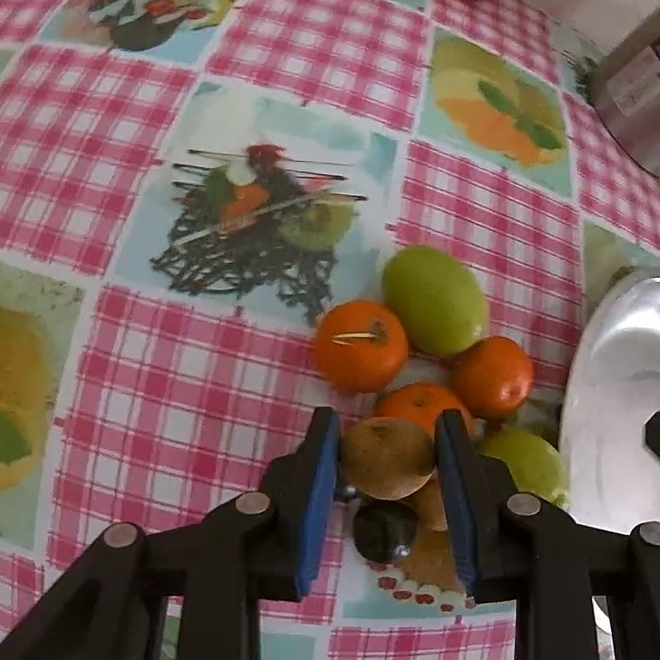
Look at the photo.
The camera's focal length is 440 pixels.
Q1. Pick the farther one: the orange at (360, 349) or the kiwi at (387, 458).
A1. The orange

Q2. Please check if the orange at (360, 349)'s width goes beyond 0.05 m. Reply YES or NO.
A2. NO

